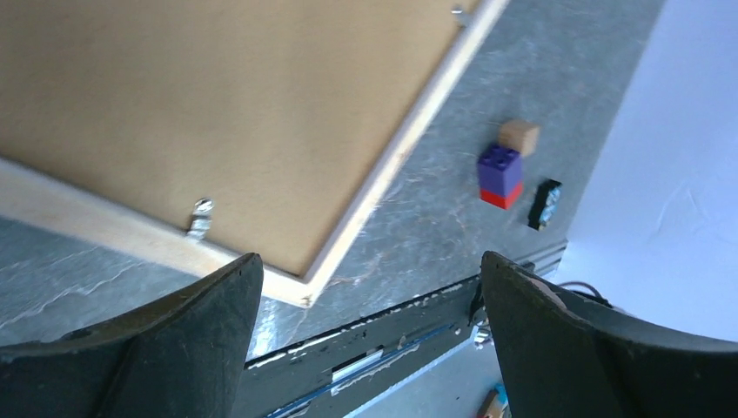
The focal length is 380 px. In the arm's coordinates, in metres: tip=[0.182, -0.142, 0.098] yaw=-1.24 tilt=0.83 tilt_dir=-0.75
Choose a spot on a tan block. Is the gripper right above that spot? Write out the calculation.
Tan block: pixel (519, 131)
Spot straight below the gripper: (255, 185)
Error right in the picture ~ 0.273 m
Error up in the picture ~ -0.028 m, after correcting for the viewing angle (in raw pixels, the point is above the landing spot)
Picture right, in the arm's axes = (cos(yaw), sin(yaw)) = (cos(-1.24), sin(-1.24)) = (0.325, -0.946)
Picture up, in the arm's axes = (-sin(yaw), cos(yaw)) = (0.946, 0.325)
Move = error right * picture right + error up * picture up = 0.273 * (0.325, -0.946) + (-0.028) * (0.946, 0.325) = (0.062, -0.267) m
Goal = tip + move = (0.182, -0.142) + (0.062, -0.267) = (0.244, -0.409) m
Distance to move = sqrt(0.062**2 + (-0.267)**2) = 0.274 m
Lined up (within 0.02 m)? 0.274 >= 0.02, so no
